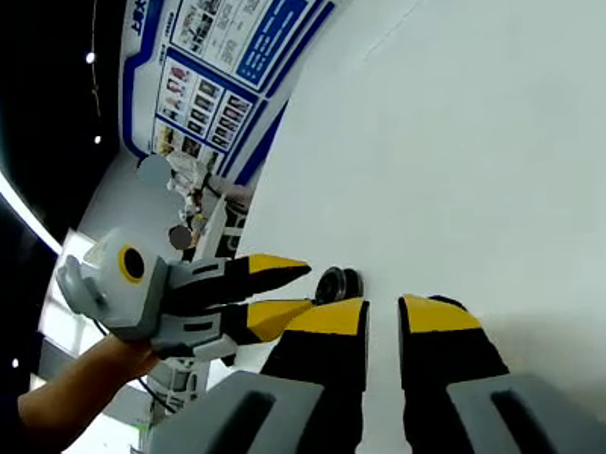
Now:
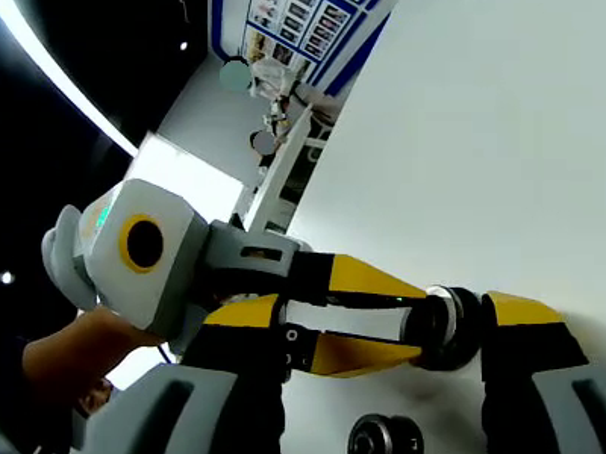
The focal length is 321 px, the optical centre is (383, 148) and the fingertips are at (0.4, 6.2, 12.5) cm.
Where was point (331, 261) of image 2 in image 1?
[247, 259]
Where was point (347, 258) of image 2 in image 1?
[258, 256]
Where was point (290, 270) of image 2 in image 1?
[225, 271]
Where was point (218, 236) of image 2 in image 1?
[175, 269]
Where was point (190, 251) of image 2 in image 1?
[159, 277]
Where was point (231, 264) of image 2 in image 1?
[187, 281]
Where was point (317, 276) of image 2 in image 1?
[241, 270]
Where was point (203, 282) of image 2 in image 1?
[169, 300]
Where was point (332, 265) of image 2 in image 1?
[248, 262]
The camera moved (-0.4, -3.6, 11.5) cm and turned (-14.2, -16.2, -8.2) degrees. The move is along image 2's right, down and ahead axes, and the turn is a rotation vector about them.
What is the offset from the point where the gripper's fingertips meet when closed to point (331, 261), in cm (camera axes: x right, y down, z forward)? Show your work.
In image 1: (247, 259)
Lens distortion: too large to triangulate
Depth ≈ 15.1 cm
Right of the camera ≈ -2.6 cm
Down from the camera ≈ 5.6 cm
Offset = (right, down, depth) - fingertips = (-2.6, 5.6, 15.1) - (0.4, 6.2, 12.5) = (-3.0, -0.6, 2.6) cm
Is that point where the fingertips would close? no
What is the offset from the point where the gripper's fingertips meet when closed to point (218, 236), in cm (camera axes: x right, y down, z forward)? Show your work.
In image 1: (175, 269)
Lens distortion: too large to triangulate
Depth ≈ 16.5 cm
Right of the camera ≈ -9.6 cm
Down from the camera ≈ 5.2 cm
Offset = (right, down, depth) - fingertips = (-9.6, 5.2, 16.5) - (0.4, 6.2, 12.5) = (-10.0, -1.0, 4.0) cm
Is that point where the fingertips would close? no
